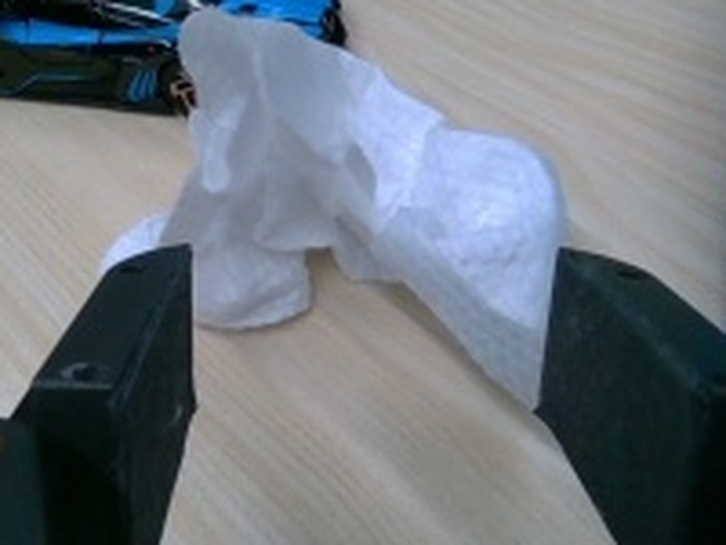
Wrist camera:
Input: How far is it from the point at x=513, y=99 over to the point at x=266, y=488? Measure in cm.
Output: 12.9cm.
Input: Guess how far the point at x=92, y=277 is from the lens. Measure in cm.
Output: 19.7cm.
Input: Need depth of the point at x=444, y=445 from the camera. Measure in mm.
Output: 167mm.
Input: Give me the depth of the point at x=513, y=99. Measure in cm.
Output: 22.7cm.
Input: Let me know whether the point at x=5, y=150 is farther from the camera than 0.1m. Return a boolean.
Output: True
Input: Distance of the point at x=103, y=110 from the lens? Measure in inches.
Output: 9.2in.
